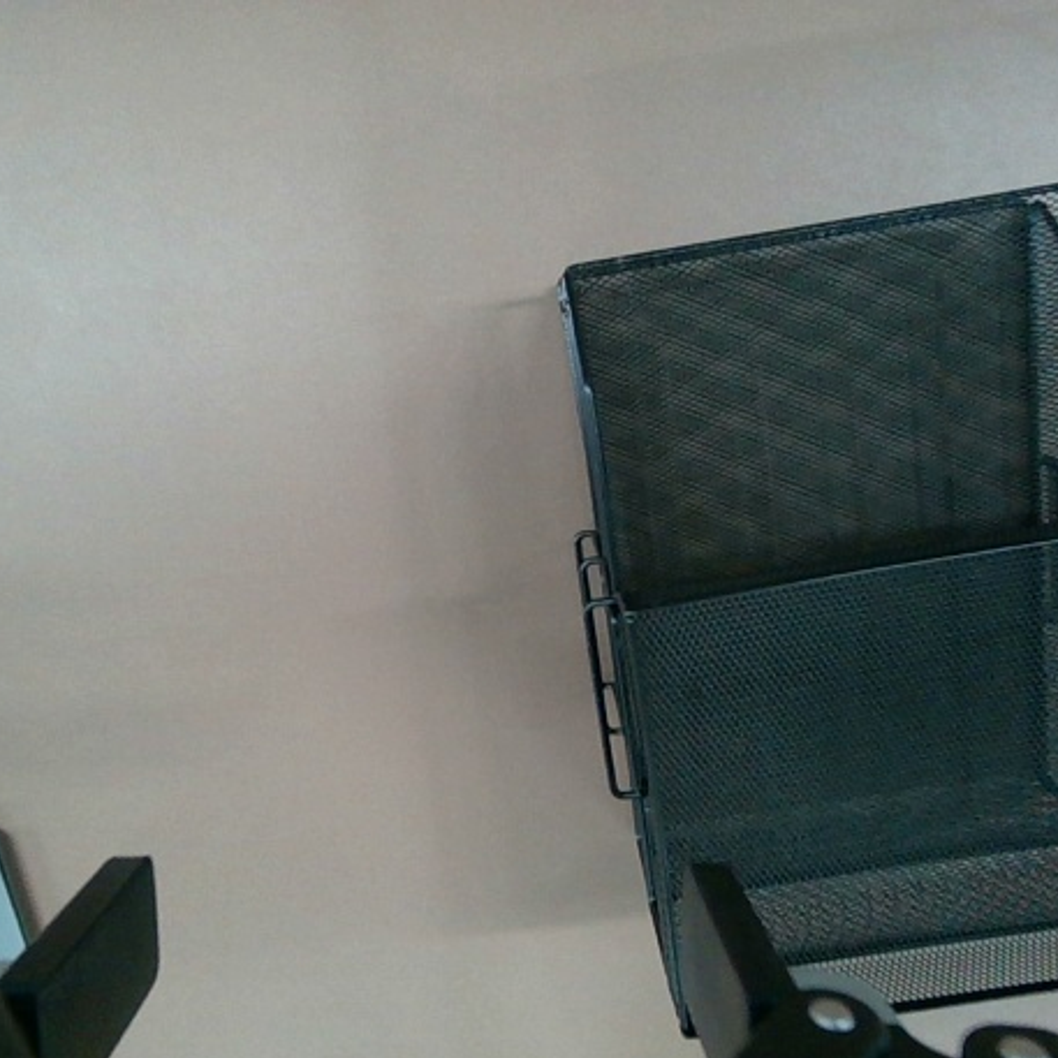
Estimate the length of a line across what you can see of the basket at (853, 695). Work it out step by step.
Actual span: about 36.9 cm
Edge pixels: (868, 219), (963, 998)
Apparent span = sqrt((963 - 868)^2 + (998 - 219)^2) = 785 px
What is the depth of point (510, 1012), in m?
0.565
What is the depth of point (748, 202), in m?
0.455
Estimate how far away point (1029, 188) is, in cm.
44.9
